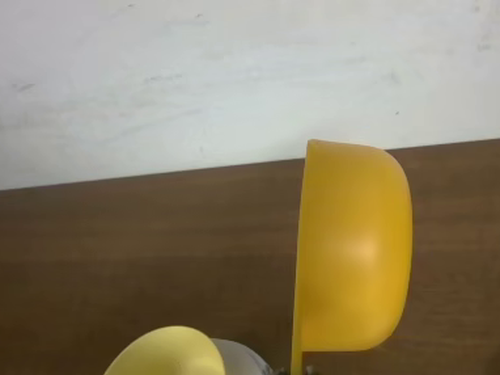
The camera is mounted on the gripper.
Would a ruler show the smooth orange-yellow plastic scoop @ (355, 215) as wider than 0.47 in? yes
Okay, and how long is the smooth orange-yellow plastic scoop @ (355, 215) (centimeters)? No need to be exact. around 5 cm
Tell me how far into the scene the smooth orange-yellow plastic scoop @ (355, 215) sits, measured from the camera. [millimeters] The depth is 99 mm.
